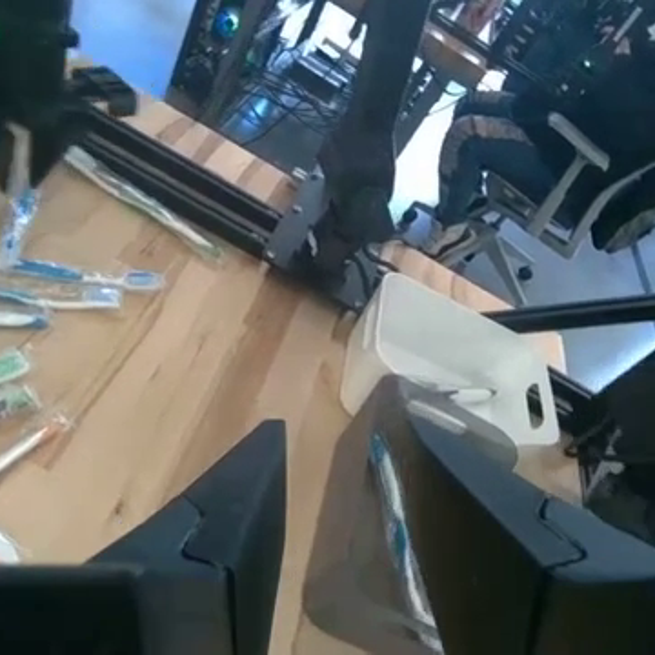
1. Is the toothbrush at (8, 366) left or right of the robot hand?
left
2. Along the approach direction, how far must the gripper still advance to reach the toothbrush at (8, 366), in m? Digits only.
0.296
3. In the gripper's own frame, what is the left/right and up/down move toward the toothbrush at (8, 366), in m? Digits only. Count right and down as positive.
-0.224, 0.113
